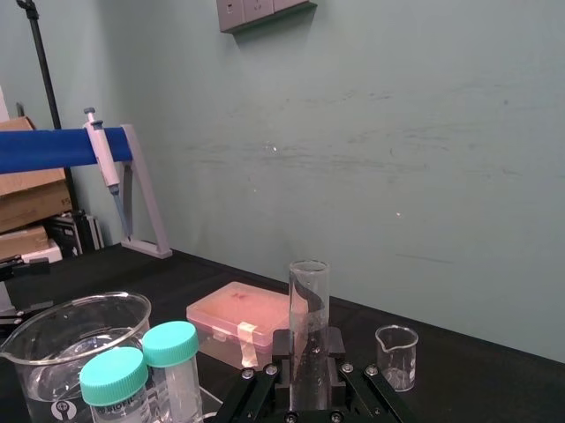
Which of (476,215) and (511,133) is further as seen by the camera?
(476,215)

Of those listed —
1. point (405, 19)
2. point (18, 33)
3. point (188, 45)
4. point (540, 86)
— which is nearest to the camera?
point (540, 86)

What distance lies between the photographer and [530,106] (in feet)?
1.766

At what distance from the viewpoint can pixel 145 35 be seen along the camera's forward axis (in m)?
1.100

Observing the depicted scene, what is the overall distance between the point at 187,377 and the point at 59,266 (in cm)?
64.3

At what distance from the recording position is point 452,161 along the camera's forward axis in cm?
62.8

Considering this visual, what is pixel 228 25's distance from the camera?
0.832 meters

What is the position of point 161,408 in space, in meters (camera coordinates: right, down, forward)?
(-0.079, 0.122, 0.219)

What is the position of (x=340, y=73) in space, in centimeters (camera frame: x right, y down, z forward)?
(11.3, -30.0, 72.3)

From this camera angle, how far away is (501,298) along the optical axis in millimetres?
630

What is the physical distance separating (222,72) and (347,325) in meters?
0.757

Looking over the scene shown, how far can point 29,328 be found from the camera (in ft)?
0.846

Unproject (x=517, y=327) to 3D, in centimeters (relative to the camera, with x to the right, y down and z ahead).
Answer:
(42.0, 20.1, 62.5)

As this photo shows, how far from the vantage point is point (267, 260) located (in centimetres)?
100.6

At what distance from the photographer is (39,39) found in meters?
0.977

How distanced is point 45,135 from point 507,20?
771mm

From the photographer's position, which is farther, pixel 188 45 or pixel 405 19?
pixel 188 45

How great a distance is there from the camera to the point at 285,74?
807 mm

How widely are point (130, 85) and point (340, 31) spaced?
846 mm

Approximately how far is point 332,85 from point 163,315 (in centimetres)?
55.8

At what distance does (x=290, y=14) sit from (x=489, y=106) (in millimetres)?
460

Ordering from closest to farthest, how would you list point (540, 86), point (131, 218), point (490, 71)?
point (540, 86) < point (490, 71) < point (131, 218)

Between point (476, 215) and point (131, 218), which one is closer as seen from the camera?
point (476, 215)
